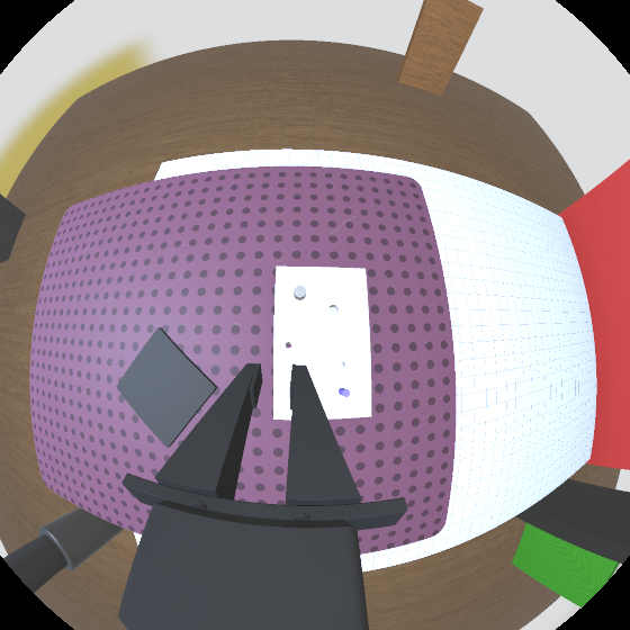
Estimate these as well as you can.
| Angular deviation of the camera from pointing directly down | 14 deg |
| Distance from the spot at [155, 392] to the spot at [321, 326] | 17 cm |
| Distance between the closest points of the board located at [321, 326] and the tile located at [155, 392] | 5 cm |
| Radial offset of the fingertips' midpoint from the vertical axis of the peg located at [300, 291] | 7 cm |
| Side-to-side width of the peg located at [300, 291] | 1 cm |
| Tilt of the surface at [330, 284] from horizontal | 0 deg |
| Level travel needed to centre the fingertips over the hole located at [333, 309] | 7 cm |
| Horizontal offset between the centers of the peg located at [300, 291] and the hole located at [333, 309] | 3 cm |
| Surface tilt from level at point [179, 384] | 0 deg |
